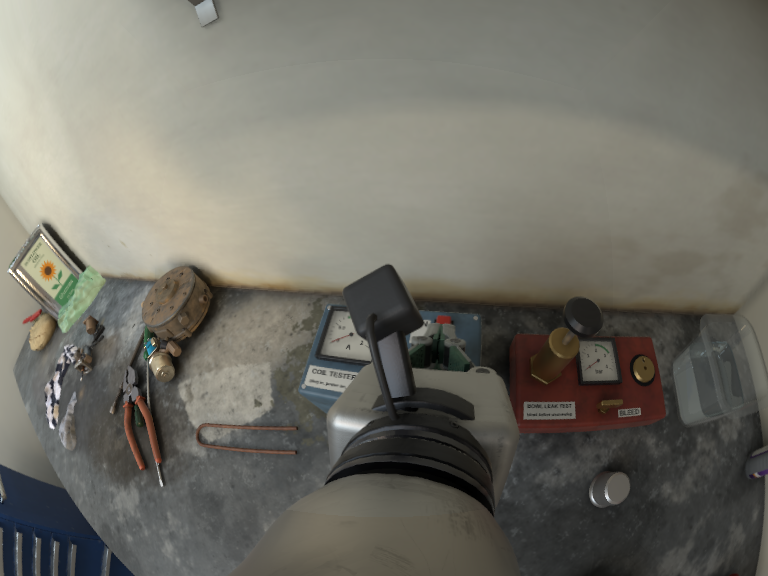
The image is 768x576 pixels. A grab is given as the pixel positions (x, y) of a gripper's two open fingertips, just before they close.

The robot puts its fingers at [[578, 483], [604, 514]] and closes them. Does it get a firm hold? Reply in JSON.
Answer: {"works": false, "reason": "slips"}

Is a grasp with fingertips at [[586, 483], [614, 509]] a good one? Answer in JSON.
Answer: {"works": true}

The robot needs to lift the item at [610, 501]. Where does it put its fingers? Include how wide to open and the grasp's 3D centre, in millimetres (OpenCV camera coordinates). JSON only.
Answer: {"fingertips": [[602, 513], [607, 466]], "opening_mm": 65, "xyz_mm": [284, 260, 233]}

